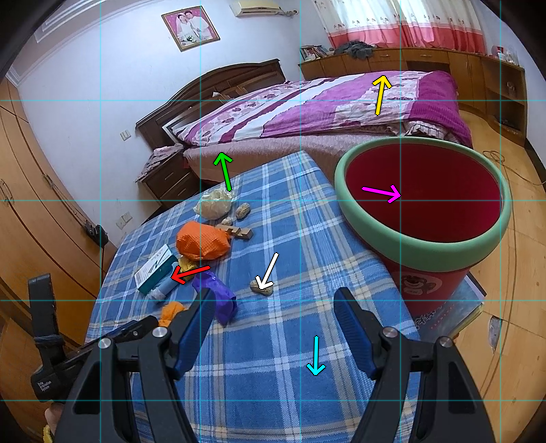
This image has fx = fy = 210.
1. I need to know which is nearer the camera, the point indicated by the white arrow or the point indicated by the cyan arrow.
The point indicated by the cyan arrow
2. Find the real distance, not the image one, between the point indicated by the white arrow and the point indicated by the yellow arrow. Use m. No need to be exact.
About 1.75m
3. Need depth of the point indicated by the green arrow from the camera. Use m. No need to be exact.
About 1.22m
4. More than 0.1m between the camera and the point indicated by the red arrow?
Yep
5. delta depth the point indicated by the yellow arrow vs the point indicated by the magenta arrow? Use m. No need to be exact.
About 0.75m
